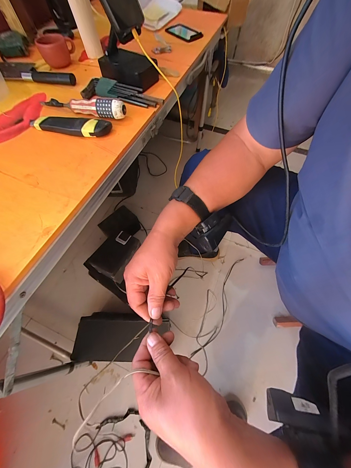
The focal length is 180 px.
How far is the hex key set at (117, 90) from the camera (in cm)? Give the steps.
Edge pixels: (83, 89), (163, 100)
True size across the line of sight ≈ 17.4 cm
Size in pixels = √((163 - 83)² + (100 - 89)²) = 81 px
Depth = focal length · true size / size in pixels = 180 · 17.4 / 81 = 38.7 cm
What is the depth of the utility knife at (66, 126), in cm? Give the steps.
Edge pixels: (30, 121), (111, 130)
True size across the line of sight ≈ 15.1 cm
Size in pixels = √((111 - 30)² + (130 - 121)²) = 81 px
Depth = focal length · true size / size in pixels = 180 · 15.1 / 81 = 33.6 cm
